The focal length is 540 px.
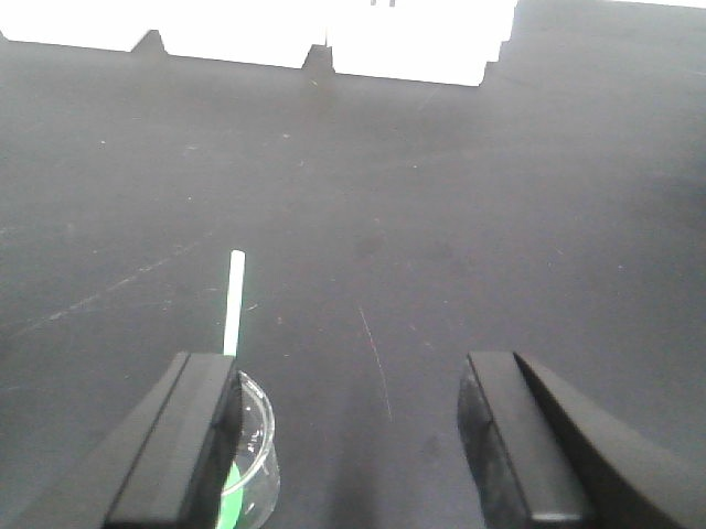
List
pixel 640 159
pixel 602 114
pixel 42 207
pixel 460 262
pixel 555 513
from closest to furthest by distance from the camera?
pixel 555 513 < pixel 460 262 < pixel 42 207 < pixel 640 159 < pixel 602 114

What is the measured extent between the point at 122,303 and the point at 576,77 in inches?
16.08

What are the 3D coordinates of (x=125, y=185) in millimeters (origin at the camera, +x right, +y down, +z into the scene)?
(-155, -42, 373)

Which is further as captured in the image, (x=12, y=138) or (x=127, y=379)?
(x=12, y=138)

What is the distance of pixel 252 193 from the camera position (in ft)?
1.210

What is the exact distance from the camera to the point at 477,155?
1.312ft

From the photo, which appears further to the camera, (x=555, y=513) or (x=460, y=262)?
(x=460, y=262)

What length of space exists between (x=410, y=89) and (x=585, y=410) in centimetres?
40.4

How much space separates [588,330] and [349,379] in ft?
0.444

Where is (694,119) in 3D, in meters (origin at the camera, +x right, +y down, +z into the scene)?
(0.272, -0.103, 0.438)

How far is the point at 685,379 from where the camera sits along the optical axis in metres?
0.284

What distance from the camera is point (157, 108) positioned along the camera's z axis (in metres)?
0.438

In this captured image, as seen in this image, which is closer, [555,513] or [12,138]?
[555,513]

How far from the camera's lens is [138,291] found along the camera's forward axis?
1.021ft

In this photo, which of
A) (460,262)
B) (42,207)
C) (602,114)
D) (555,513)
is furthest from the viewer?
(602,114)

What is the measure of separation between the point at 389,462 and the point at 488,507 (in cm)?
16.5

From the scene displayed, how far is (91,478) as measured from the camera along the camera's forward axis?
75mm

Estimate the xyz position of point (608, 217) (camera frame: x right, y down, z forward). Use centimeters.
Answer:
(16.7, -2.0, 35.9)

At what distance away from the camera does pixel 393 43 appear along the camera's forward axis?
0.443m

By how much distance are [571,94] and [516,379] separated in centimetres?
41.9

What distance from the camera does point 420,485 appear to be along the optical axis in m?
0.243

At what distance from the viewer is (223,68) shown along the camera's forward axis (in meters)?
0.481

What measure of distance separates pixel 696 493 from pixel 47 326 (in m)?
0.307
